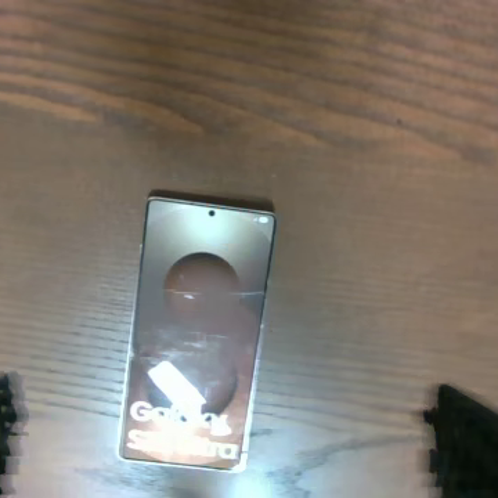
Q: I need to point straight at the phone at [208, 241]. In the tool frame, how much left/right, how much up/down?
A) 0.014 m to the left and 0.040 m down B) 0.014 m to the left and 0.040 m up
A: A
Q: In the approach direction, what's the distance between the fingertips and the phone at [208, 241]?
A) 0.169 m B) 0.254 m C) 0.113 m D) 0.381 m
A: A
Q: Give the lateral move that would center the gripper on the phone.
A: 0.014 m to the left
